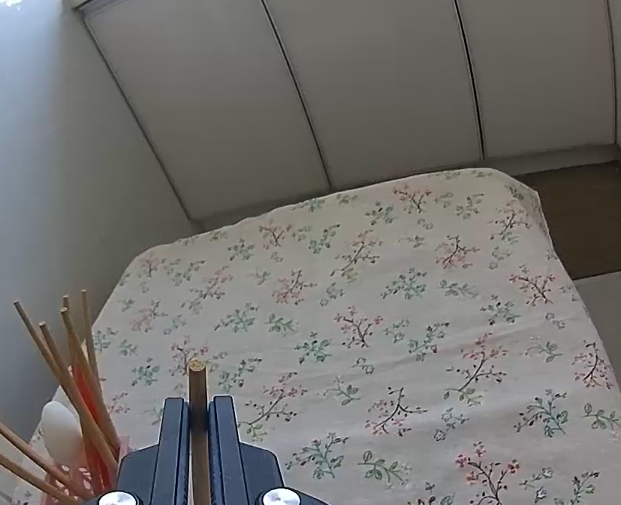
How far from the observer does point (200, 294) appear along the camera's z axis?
0.596 metres

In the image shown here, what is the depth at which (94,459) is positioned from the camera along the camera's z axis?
293 mm

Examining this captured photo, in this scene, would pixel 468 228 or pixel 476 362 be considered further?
pixel 468 228

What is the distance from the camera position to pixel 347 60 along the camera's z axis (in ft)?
3.149

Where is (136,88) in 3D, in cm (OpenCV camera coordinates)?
(-39.9, -40.6, 100.8)

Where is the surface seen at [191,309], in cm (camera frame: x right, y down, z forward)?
(-15.2, 7.3, 57.5)

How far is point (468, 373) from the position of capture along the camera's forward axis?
0.403m

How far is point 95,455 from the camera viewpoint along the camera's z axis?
294 millimetres

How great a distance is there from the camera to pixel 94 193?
0.848m

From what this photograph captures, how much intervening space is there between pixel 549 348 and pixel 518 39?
2.601ft

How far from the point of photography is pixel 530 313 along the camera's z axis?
0.433 m

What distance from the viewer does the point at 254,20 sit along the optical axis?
0.907 m

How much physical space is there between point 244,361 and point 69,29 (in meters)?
0.839

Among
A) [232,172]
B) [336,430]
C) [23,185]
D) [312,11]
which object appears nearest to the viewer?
[336,430]

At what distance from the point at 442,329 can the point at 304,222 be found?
0.269 metres

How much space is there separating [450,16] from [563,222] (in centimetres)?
51.9

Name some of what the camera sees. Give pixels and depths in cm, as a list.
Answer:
- floral tablecloth (400, 351): 44.6 cm
- white spoon (62, 430): 28.6 cm

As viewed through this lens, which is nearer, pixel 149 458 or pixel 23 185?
pixel 149 458
